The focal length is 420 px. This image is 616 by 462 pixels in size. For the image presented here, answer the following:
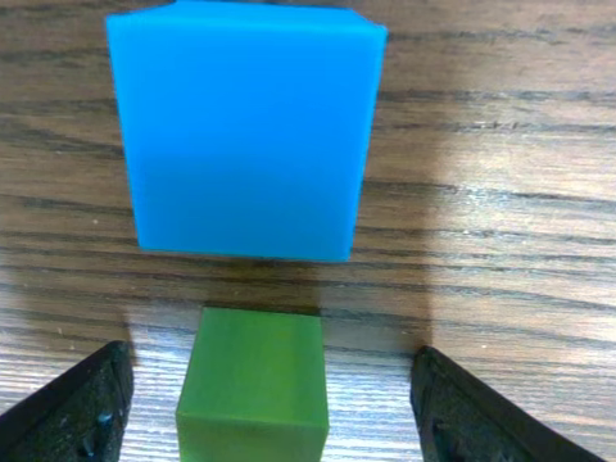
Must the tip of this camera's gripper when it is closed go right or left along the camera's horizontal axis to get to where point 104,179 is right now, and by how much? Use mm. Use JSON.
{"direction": "left", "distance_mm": 28}

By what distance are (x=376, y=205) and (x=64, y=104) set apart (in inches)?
2.22

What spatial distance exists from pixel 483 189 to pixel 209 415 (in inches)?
2.41

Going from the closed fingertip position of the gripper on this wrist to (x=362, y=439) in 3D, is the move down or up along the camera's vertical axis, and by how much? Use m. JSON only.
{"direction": "down", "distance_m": 0.025}

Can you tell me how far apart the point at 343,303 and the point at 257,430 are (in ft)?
0.104

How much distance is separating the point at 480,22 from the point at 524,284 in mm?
52

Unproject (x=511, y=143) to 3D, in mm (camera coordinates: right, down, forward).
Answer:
(34, -15, 73)

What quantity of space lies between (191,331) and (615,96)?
0.292 feet

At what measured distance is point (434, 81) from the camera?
0.068m

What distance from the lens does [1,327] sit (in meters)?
0.091

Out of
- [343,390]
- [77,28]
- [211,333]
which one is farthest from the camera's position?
[343,390]

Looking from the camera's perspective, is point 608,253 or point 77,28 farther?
point 608,253

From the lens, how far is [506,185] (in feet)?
0.253

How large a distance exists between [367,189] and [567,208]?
36 mm

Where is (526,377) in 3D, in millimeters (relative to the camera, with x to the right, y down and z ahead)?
(51, 35, 104)

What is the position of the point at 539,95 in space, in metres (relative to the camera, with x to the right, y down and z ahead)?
(0.036, -0.021, 0.069)

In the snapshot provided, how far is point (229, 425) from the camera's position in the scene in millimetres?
68

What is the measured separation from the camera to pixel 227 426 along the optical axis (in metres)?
0.068

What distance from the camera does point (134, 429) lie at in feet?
0.235

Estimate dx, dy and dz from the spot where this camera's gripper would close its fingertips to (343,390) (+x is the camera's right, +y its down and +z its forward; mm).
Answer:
(18, 8, 6)

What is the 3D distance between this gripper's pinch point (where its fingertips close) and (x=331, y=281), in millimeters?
28

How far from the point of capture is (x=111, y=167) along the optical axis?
0.072m

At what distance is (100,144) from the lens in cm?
7.0

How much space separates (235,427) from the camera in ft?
0.225

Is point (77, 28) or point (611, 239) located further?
point (611, 239)

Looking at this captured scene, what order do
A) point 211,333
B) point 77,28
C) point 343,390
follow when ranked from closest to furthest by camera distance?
point 77,28, point 211,333, point 343,390

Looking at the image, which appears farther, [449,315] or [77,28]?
[449,315]
